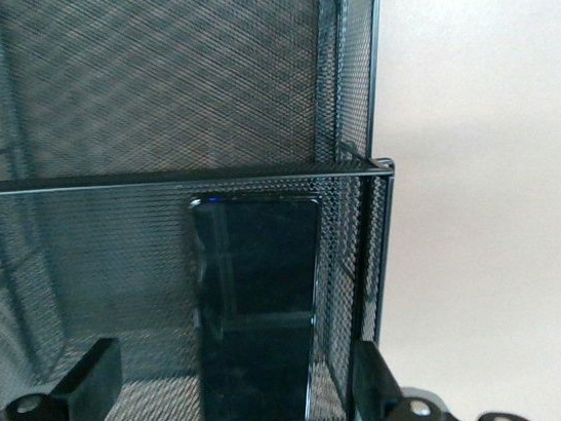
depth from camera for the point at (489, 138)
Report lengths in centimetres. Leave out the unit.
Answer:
37.3
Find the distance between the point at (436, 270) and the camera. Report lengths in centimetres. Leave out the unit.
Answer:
41.4
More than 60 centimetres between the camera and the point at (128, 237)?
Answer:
No
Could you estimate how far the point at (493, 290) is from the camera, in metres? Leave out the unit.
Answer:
0.434
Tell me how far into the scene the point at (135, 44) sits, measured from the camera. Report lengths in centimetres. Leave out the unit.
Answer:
29.5
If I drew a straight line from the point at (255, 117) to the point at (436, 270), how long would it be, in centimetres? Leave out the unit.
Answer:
24.3
